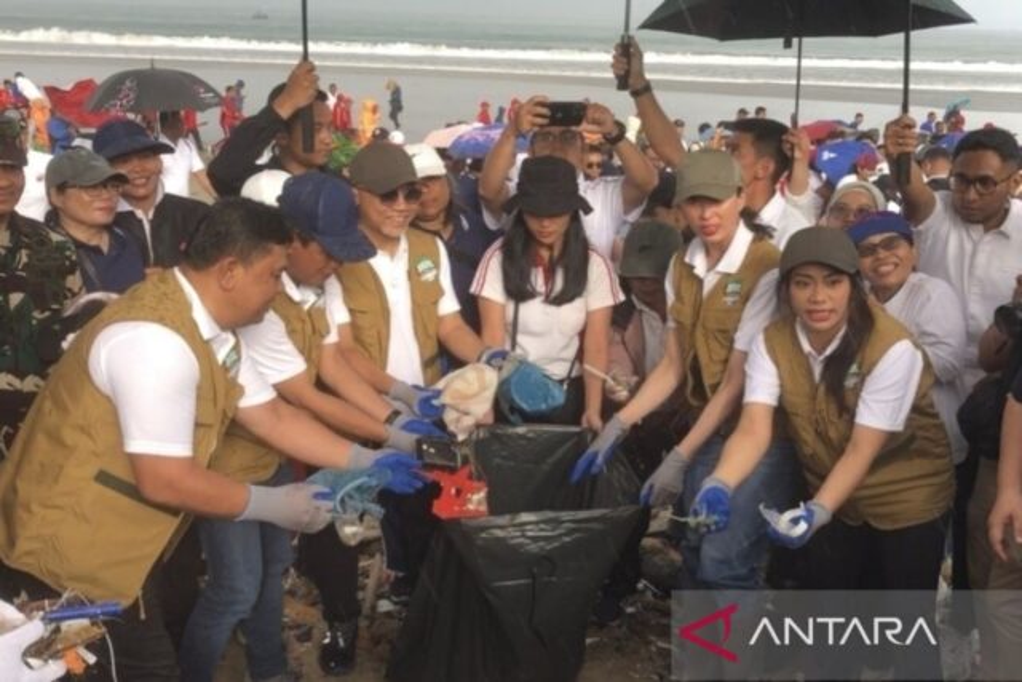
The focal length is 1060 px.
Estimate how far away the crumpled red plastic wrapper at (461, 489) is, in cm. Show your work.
Opposite edges: (431, 504), (488, 504)
Real span ≈ 17.7 cm
Span in pixels = 488 − 431 = 57 px
Depth = focal length × real span / span in pixels = 1060 × 17.7 / 57 = 329.2 cm
